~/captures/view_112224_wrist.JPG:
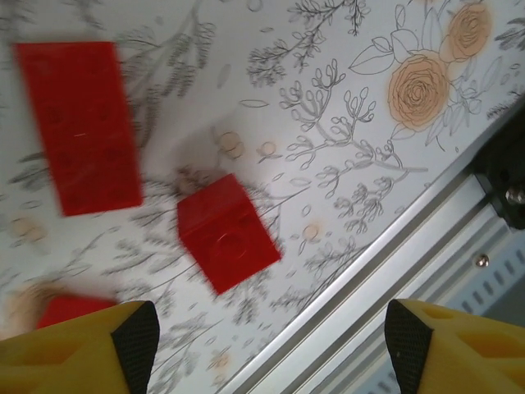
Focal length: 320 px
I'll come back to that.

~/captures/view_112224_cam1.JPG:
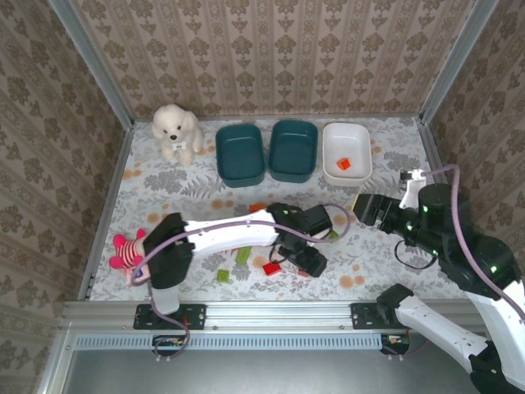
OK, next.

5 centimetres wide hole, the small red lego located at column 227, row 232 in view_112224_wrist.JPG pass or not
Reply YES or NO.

YES

